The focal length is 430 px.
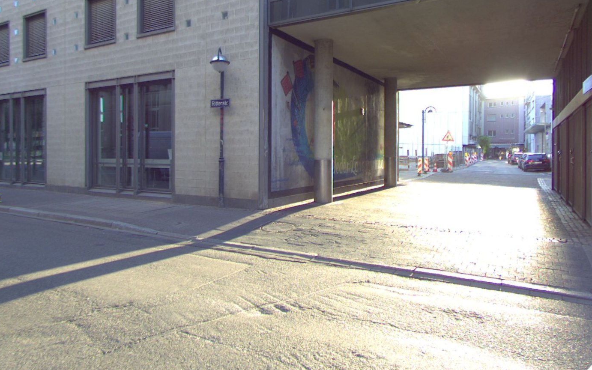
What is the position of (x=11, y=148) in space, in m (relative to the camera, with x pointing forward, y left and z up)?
(14.98, 10.55, 1.26)

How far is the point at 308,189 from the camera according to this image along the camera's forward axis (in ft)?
39.1

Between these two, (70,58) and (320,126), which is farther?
(70,58)

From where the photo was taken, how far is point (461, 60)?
14384 mm

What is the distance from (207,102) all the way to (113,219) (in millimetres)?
3605

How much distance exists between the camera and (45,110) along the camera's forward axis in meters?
13.8

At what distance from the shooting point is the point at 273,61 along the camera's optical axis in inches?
395

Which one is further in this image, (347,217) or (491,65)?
(491,65)

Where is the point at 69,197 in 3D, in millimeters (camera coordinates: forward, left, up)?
(12025, 6626, -360)

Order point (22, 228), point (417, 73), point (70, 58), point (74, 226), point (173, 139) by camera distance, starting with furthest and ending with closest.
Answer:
1. point (417, 73)
2. point (70, 58)
3. point (173, 139)
4. point (74, 226)
5. point (22, 228)

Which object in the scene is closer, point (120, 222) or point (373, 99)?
point (120, 222)

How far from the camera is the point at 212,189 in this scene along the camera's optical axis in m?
10.6

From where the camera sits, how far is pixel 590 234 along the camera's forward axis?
7.42 metres

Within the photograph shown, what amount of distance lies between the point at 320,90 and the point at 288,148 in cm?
175

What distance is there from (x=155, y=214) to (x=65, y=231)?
1.89 m

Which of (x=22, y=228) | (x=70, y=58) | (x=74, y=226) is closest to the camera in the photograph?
(x=22, y=228)

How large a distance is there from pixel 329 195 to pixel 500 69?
30.7 ft

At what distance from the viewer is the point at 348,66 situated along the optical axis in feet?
47.4

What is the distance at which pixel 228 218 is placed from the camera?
8.92m

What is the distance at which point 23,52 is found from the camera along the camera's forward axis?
47.0 feet

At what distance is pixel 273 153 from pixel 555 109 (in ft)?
42.9

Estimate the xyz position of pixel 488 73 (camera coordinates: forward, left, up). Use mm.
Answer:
(17016, -7520, 4204)

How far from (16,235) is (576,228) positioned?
9792mm
